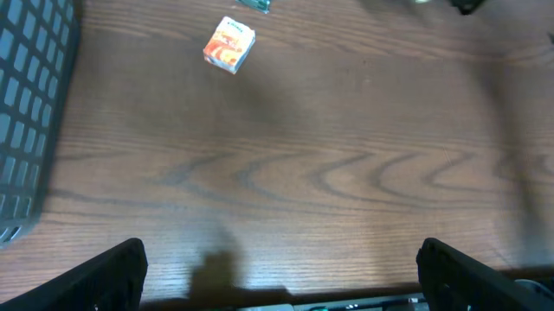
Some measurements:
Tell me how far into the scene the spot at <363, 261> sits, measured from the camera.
41.5 cm

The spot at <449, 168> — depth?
47.4 cm

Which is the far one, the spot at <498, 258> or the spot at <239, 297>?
the spot at <498, 258>

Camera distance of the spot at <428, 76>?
50.6 cm

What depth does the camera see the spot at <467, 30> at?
54.6 cm

